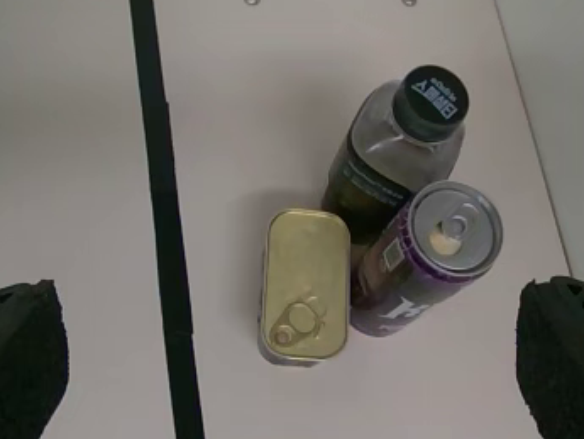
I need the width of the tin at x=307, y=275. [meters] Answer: Maybe 0.057 m.
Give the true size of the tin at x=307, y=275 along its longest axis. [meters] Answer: Approximately 0.102 m.
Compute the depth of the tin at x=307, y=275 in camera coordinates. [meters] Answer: It's roughly 0.438 m from the lens.
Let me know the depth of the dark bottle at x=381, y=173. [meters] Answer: The camera is 0.395 m from the dark bottle at x=381, y=173.
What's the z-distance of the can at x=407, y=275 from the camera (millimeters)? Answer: Depth: 364 mm.
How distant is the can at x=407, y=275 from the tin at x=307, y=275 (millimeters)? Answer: 94 mm or so.
